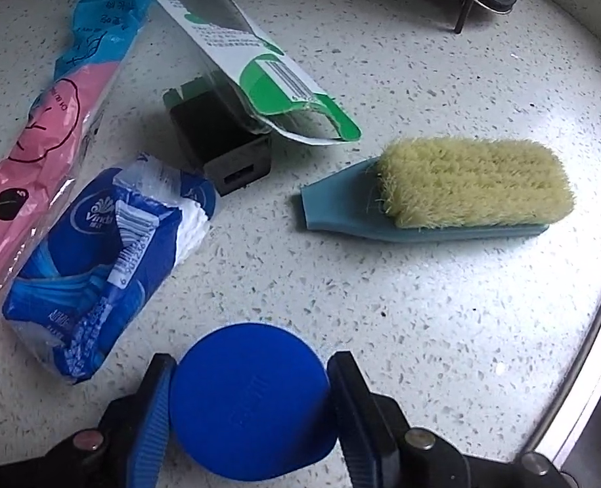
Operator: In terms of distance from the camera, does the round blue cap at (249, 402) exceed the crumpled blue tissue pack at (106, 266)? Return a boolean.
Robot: False
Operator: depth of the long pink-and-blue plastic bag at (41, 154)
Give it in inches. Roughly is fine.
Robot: Around 5 inches.
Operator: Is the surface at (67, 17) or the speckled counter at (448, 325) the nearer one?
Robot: The speckled counter at (448, 325).
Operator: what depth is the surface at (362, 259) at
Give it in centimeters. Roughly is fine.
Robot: Around 16 centimeters.
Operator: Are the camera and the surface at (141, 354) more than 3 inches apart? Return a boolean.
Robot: True
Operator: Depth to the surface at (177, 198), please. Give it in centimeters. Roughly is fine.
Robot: Around 14 centimeters.
